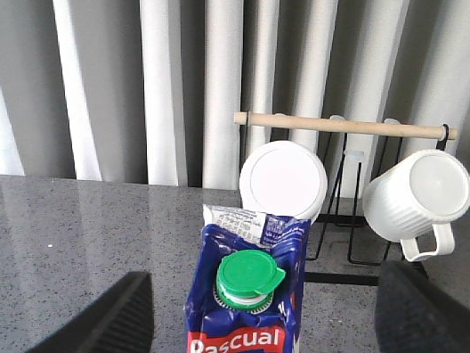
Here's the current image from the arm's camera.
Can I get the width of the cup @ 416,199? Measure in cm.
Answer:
I'd say 11.0 cm.
